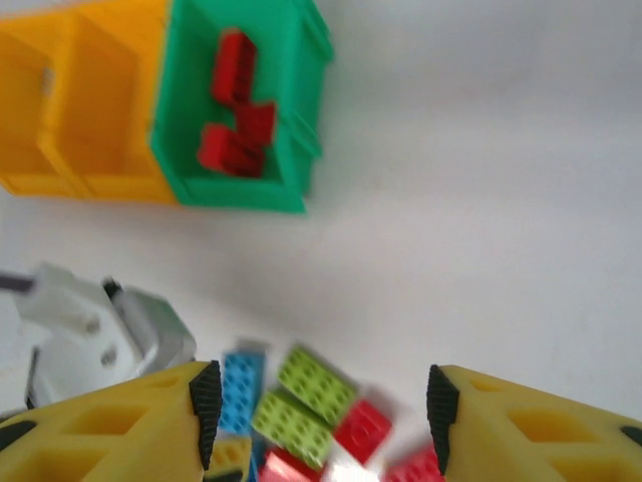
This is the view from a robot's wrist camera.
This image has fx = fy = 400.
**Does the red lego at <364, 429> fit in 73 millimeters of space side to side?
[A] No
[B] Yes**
[B]

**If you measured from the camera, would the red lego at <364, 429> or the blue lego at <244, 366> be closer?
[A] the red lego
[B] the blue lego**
[A]

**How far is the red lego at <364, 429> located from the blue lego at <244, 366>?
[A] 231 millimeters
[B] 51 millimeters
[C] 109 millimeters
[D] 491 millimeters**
[C]

